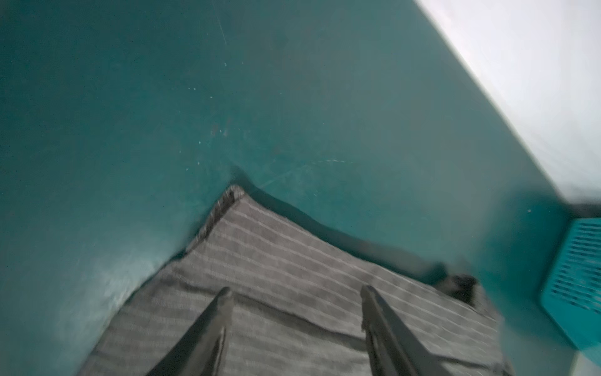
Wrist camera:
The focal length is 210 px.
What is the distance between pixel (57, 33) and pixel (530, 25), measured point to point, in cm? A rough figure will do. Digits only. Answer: 47
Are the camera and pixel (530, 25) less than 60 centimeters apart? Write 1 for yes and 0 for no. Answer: 1
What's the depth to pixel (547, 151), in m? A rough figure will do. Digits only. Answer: 0.38
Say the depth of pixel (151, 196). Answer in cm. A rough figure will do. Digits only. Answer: 19
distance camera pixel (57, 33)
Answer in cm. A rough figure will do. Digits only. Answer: 16
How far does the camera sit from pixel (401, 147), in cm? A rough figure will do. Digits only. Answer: 28
